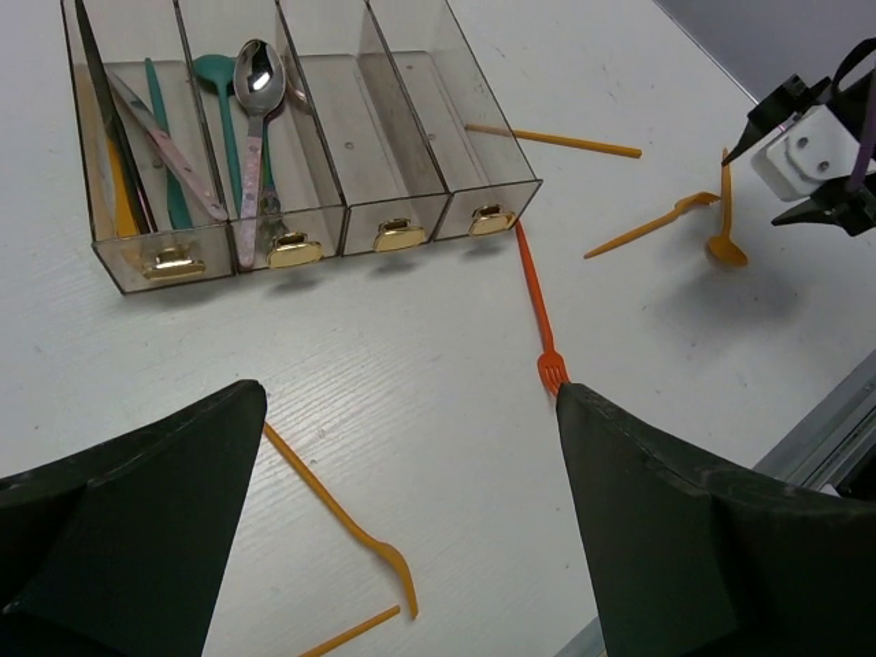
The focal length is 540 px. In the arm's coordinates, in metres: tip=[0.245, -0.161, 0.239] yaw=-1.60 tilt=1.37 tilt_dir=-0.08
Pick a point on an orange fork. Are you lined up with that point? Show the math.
Orange fork: pixel (336, 513)
Going straight down, the gripper lands at: (334, 517)
Error right in the picture: about 0.001 m
Error up in the picture: about 0.001 m
Picture right, in the arm's axes = (cos(yaw), sin(yaw)) = (cos(-1.60), sin(-1.60)) = (-0.029, -1.000)
Picture up, in the arm's axes = (-sin(yaw), cos(yaw)) = (1.000, -0.029)
Move = error right * picture right + error up * picture up = 0.001 * (-0.029, -1.000) + 0.001 * (1.000, -0.029) = (0.001, -0.001) m
Target = tip + move = (0.245, -0.161) + (0.001, -0.001) = (0.246, -0.162) m
Distance to move = sqrt(0.001^2 + (-0.001)^2) = 0.001 m
Lined up (within 0.02 m)? 0.001 < 0.02, so yes
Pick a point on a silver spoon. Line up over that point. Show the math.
Silver spoon: pixel (258, 82)
Going straight down, the gripper lands at: (334, 517)
Error right in the picture: about -0.095 m
Error up in the picture: about 0.335 m
Picture right, in the arm's axes = (cos(yaw), sin(yaw)) = (cos(-1.60), sin(-1.60)) = (-0.029, -1.000)
Picture up, in the arm's axes = (-sin(yaw), cos(yaw)) = (1.000, -0.029)
Move = error right * picture right + error up * picture up = -0.095 * (-0.029, -1.000) + 0.335 * (1.000, -0.029) = (0.338, 0.085) m
Target = tip + move = (0.245, -0.161) + (0.338, 0.085) = (0.583, -0.076) m
Distance to move = sqrt(0.338^2 + 0.085^2) = 0.349 m
Lined up before moving (within 0.02 m)? 0.349 >= 0.02, so no
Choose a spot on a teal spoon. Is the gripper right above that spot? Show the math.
Teal spoon: pixel (215, 69)
Going straight down, the gripper lands at: (334, 517)
Error right in the picture: about -0.133 m
Error up in the picture: about 0.354 m
Picture right, in the arm's axes = (cos(yaw), sin(yaw)) = (cos(-1.60), sin(-1.60)) = (-0.029, -1.000)
Picture up, in the arm's axes = (-sin(yaw), cos(yaw)) = (1.000, -0.029)
Move = error right * picture right + error up * picture up = -0.133 * (-0.029, -1.000) + 0.354 * (1.000, -0.029) = (0.358, 0.123) m
Target = tip + move = (0.245, -0.161) + (0.358, 0.123) = (0.603, -0.038) m
Distance to move = sqrt(0.358^2 + 0.123^2) = 0.379 m
Lined up (within 0.02 m)? 0.379 >= 0.02, so no
